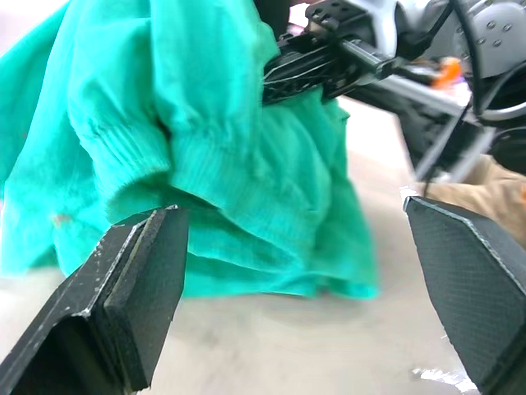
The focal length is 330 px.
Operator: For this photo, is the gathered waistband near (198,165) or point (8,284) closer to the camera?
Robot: gathered waistband near (198,165)
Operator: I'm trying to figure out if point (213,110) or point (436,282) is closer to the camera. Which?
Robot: point (436,282)
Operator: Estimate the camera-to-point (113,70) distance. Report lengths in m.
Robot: 0.115
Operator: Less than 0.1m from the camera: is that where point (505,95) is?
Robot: No.
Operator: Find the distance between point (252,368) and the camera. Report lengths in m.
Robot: 0.169
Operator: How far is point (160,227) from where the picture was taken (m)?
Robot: 0.074
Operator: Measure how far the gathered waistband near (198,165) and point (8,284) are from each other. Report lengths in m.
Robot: 0.121
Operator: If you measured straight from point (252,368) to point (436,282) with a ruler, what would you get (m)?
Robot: 0.119
